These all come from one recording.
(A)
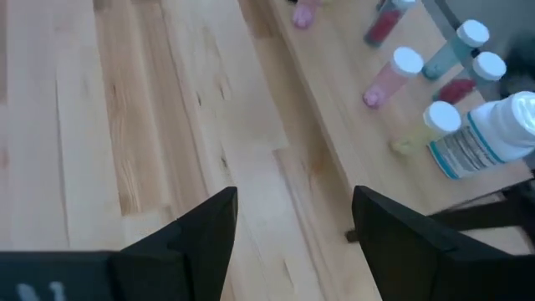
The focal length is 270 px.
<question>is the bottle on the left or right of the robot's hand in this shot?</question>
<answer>right</answer>
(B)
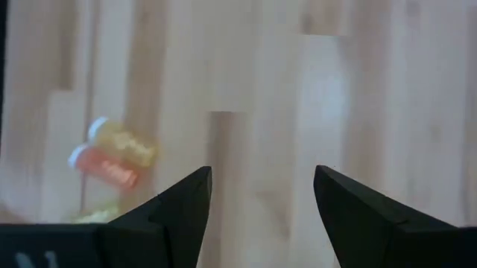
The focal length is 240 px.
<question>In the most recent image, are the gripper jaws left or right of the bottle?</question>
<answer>right</answer>
